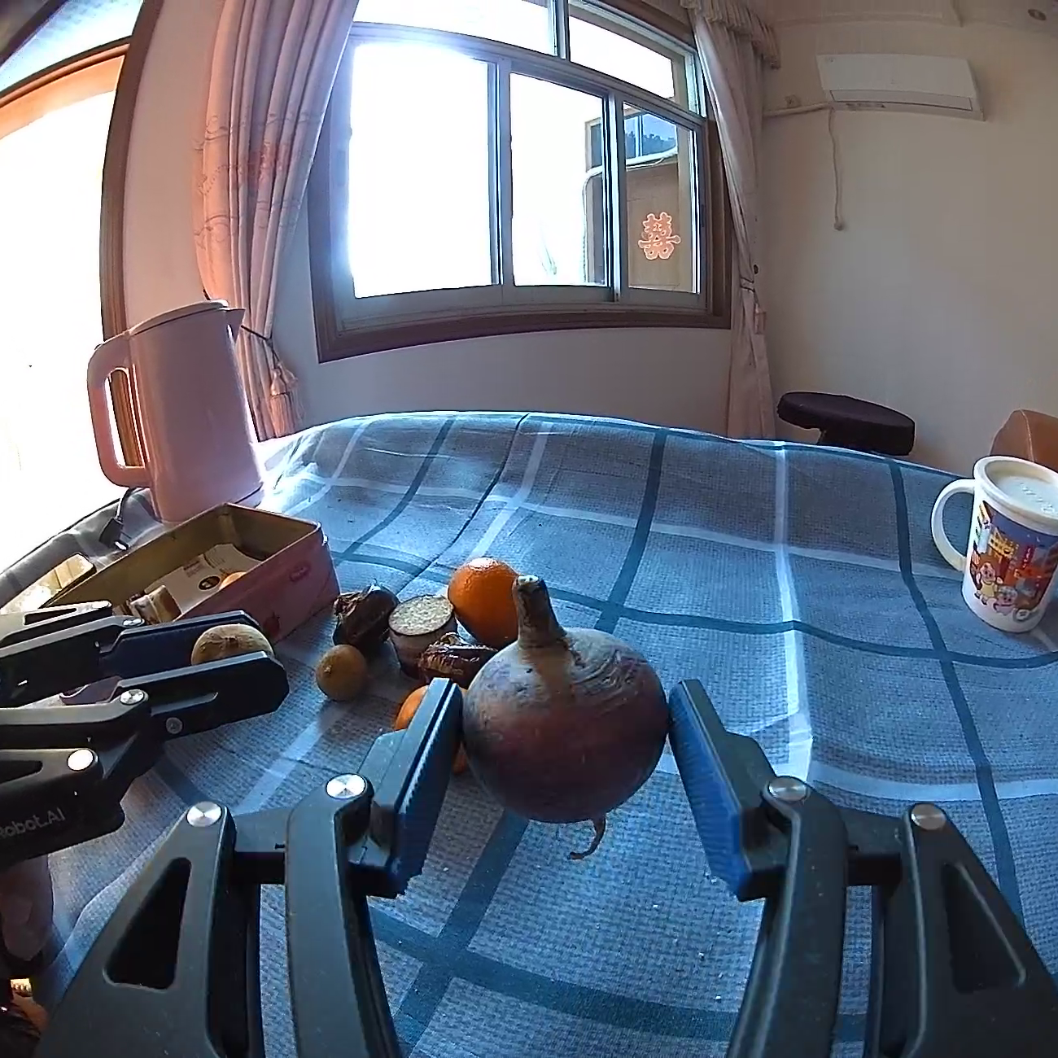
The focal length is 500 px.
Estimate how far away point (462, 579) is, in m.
0.250
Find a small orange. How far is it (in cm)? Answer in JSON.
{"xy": [482, 601], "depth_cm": 24.2}
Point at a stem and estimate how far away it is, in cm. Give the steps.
Location: (536, 618)
Opposite edges: (535, 576), (542, 646)
Apparent size = sqrt((542 - 535)^2 + (646 - 576)^2) = 70 px
Physical size ≈ 1.6 cm
Distance = focal length * physical size / apparent size = 500 * 1.6 / 70 = 11.4 cm
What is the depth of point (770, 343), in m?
2.238
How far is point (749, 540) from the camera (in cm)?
35.2
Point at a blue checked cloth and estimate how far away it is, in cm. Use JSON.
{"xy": [780, 574], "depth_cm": 31.3}
